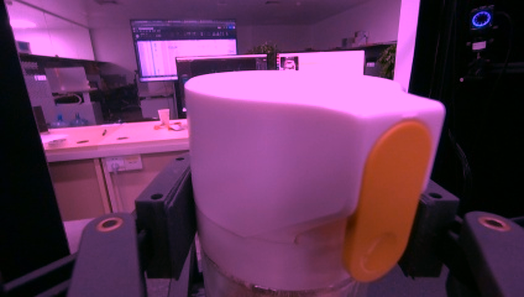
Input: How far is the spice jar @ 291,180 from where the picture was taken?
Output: 0.05 m.
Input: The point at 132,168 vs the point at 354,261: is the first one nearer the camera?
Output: nope
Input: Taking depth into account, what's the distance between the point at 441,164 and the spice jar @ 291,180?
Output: 1.38 m or so.
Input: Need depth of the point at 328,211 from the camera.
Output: 0.06 m, roughly.
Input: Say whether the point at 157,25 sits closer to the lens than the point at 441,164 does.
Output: nope
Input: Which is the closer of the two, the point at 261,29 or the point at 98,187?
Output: That would be the point at 98,187.
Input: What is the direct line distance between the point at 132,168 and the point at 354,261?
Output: Around 1.50 m, point to point.
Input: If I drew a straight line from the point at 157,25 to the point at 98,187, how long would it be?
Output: Somewhere around 2.88 m.
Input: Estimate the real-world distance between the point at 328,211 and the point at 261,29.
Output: Straight line: 5.17 m.
